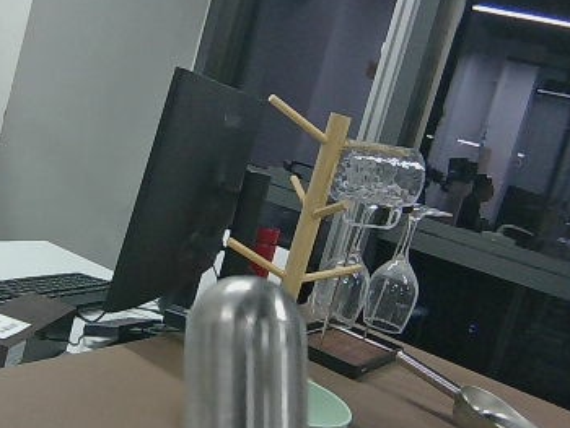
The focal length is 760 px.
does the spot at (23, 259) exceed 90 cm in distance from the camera Yes.
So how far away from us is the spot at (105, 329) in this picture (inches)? Its depth is about 44.0 in.
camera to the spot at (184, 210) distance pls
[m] The camera is 1.064 m from the spot at (184, 210).
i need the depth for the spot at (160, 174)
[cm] The camera is 93.6 cm from the spot at (160, 174).
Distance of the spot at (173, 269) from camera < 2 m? Yes.
